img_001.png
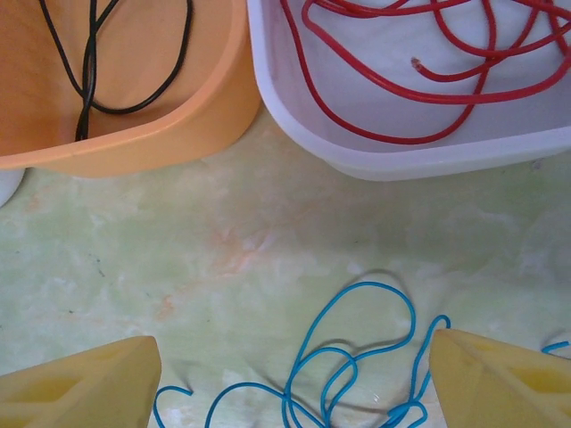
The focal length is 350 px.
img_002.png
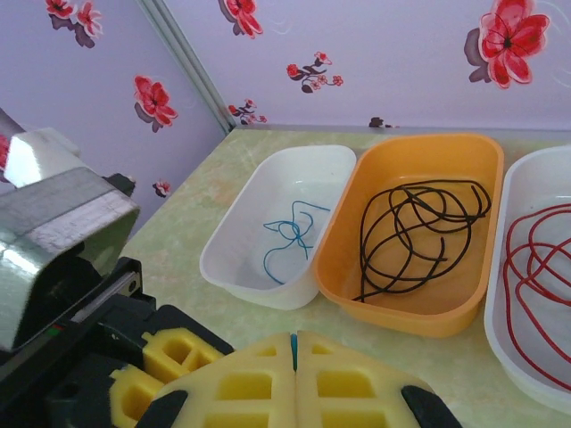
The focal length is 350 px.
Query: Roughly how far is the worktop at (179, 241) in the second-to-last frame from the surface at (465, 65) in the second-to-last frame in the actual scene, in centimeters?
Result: 18.0 cm
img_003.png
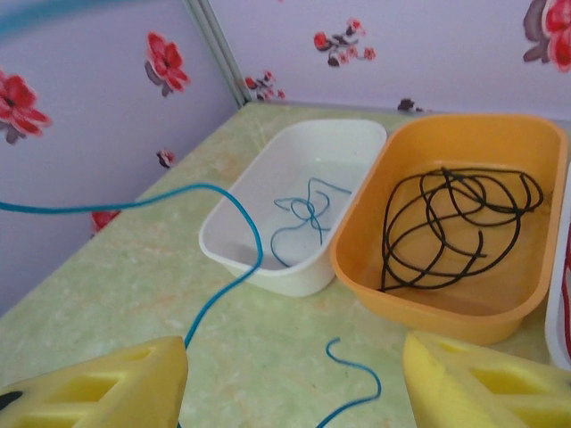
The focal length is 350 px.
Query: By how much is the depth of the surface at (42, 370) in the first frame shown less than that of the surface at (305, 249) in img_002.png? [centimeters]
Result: 39.7 cm
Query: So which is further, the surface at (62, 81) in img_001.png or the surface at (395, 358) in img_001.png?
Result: the surface at (62, 81) in img_001.png
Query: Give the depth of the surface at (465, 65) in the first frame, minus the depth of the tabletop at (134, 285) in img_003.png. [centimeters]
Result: -29.8 cm
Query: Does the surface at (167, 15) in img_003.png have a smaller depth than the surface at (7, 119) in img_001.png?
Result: no
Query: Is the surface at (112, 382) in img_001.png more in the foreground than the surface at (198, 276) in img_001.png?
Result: yes
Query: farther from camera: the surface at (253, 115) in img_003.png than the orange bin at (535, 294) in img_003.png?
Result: yes
